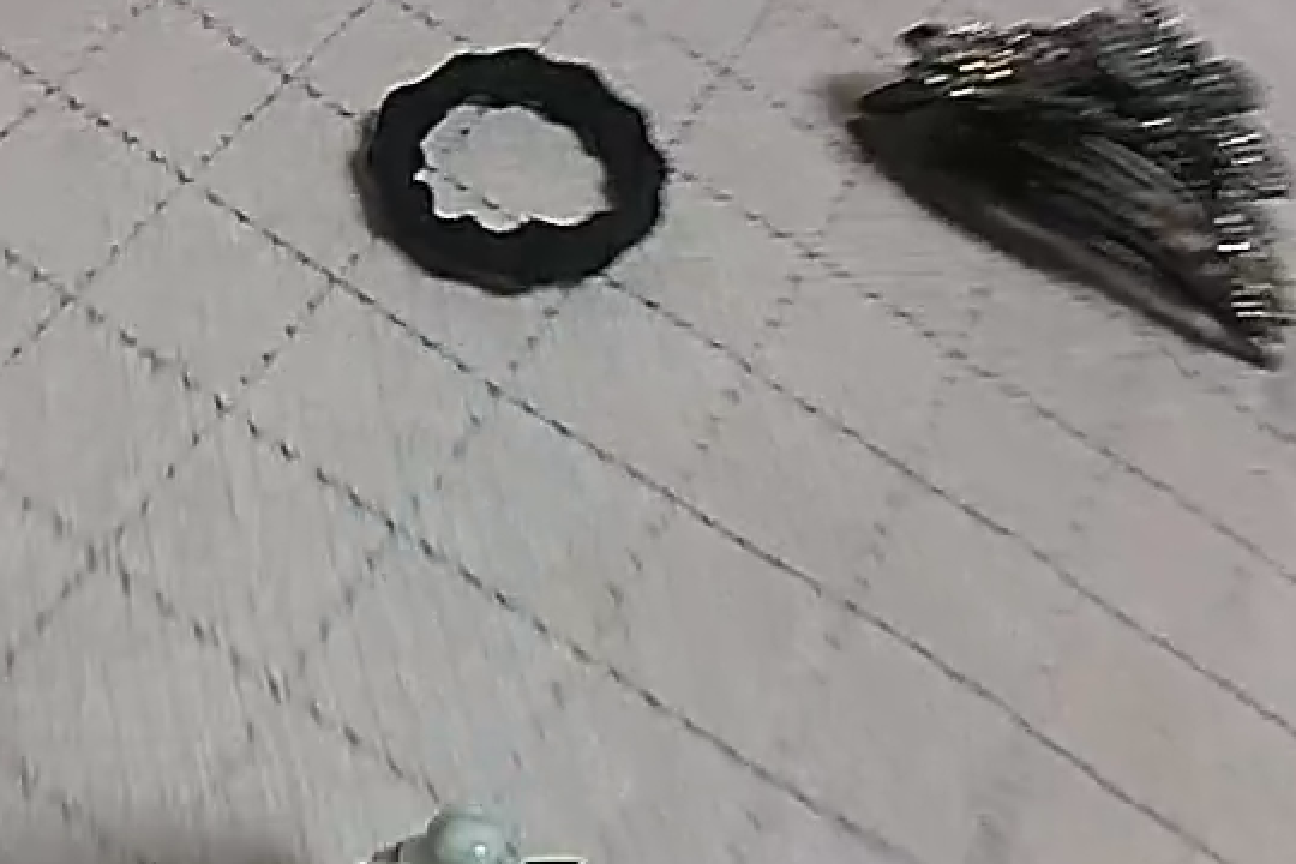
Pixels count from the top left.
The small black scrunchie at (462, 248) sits 25.7 centimeters from the camera.
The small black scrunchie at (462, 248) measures 5.8 centimeters across.
